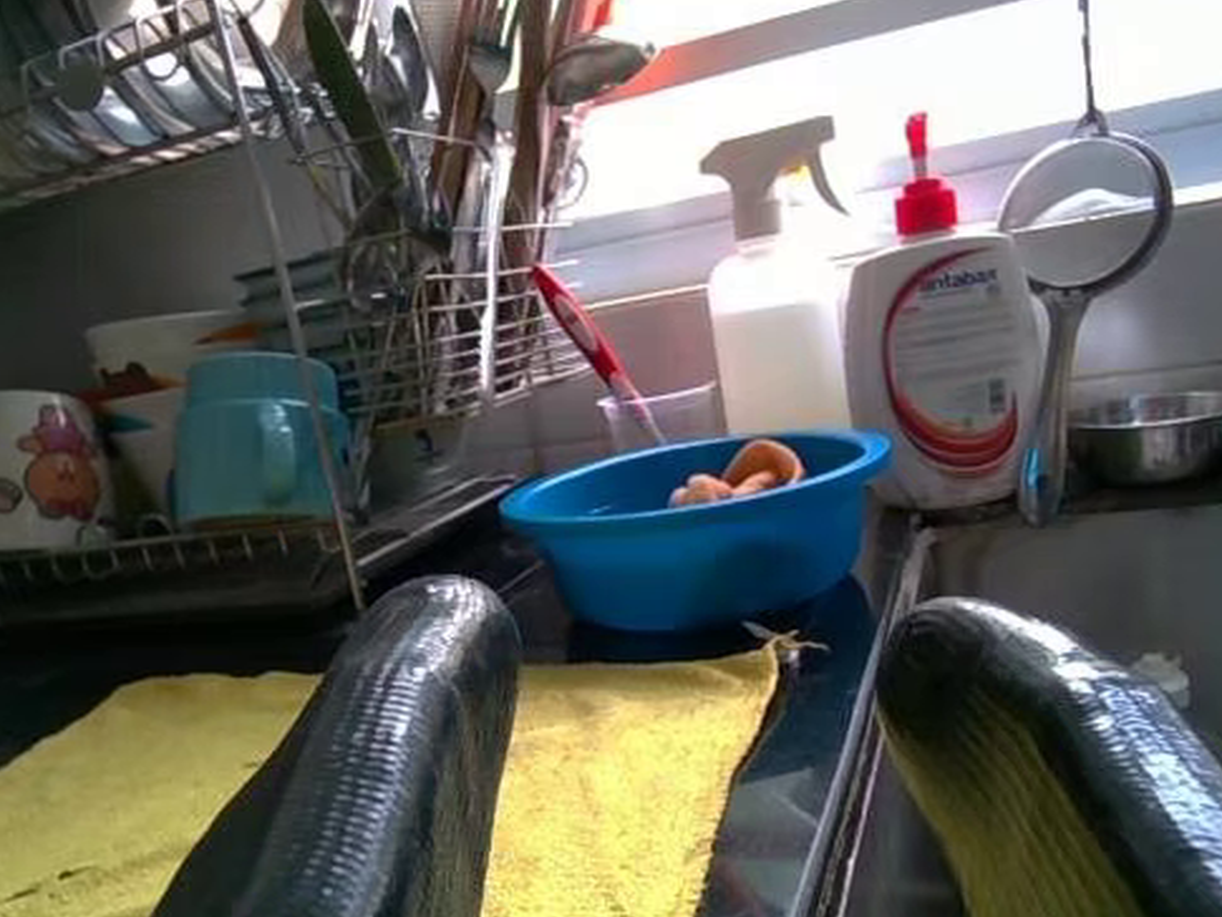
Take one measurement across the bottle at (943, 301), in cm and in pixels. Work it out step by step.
Actual size ~ 15.9 cm
Edge pixels: (943, 182), (943, 507)
Size in pixels = 507 - 182 = 325 px
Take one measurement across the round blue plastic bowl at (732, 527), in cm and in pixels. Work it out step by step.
Actual size ~ 12.6 cm
Edge pixels: (548, 559), (863, 506)
Size in pixels = sqrt((863 - 548)**2 + (559 - 506)**2) = 319 px
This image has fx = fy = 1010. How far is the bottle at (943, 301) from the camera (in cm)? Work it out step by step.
Depth = focal length * actual size / size in pixels = 1010 * 15.9 / 325 = 49.4 cm
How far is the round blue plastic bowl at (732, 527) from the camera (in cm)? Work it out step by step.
Depth = focal length * actual size / size in pixels = 1010 * 12.6 / 319 = 39.9 cm
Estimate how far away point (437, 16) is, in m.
0.480
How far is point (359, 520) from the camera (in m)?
0.497
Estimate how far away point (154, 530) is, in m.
0.530
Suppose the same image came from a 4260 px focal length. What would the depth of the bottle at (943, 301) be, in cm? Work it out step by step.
Depth = focal length * actual size / size in pixels = 4260 * 15.9 / 325 = 208.4 cm
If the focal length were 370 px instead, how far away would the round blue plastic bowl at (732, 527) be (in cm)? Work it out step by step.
Depth = focal length * actual size / size in pixels = 370 * 12.6 / 319 = 14.6 cm
